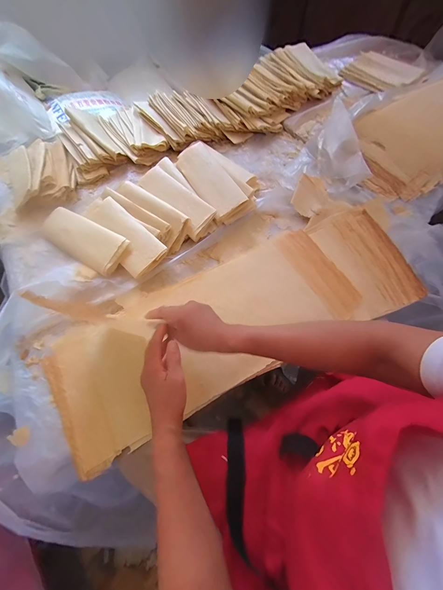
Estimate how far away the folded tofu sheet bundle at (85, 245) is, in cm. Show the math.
Endpoints: (46, 219), (120, 260)
Physical size ≈ 21.9 cm
Size in pixels = sqrt((120 - 46)^2 + (260 - 219)^2) = 85 px
Focal length ≈ 260 px
Depth = focal length * physical size / size in pixels = 260 * 21.9 / 85 = 67.0 cm
